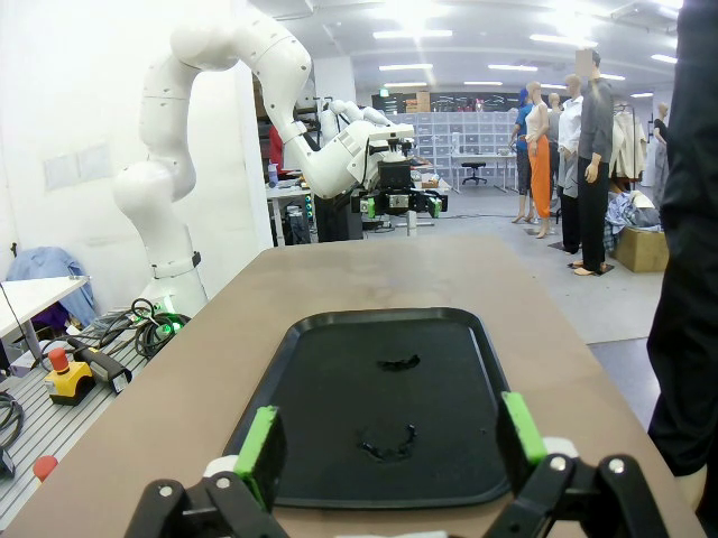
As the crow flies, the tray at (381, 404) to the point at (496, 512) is 0.17 metres.
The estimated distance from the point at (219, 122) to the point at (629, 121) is 3.84 metres.
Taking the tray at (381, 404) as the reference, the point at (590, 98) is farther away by 2.00 metres.
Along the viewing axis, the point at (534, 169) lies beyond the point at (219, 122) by 2.05 metres.
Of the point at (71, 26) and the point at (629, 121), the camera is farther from the point at (629, 121).
